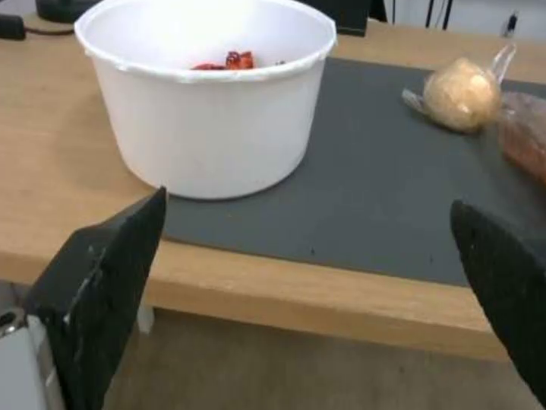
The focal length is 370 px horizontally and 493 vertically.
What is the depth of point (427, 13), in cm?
271.6
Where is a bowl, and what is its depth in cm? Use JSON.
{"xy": [206, 118], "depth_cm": 26.6}
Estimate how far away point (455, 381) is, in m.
1.146
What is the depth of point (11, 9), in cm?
83.4
